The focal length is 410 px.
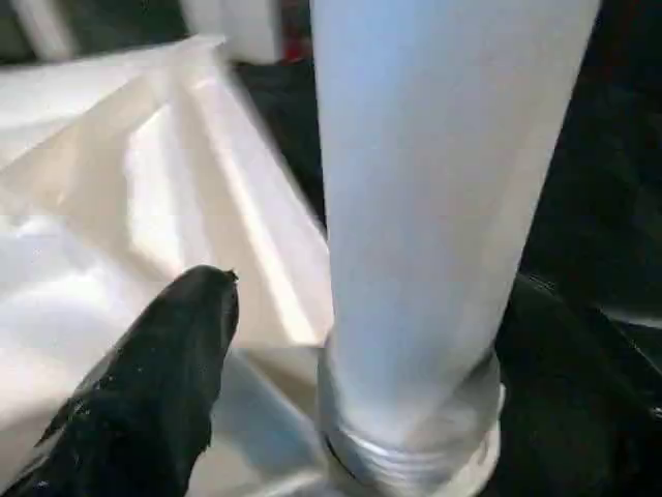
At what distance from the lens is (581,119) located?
12.53 inches

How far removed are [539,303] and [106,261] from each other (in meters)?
0.19

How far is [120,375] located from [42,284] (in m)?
0.16

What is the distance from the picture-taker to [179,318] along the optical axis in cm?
7.2

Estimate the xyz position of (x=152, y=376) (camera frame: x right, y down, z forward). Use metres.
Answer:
(-0.027, 0.019, 0.061)

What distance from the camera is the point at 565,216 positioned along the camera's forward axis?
22.2cm

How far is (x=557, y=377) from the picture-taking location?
0.07 metres

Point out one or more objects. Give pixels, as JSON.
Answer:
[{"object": "upright leg", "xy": [424, 207]}]

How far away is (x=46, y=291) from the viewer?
18.3cm

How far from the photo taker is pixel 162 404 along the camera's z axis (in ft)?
0.20

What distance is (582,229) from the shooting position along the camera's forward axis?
0.21 m

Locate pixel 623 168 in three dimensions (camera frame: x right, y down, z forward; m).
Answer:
(0.186, -0.054, 0.258)

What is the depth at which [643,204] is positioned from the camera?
0.751 ft
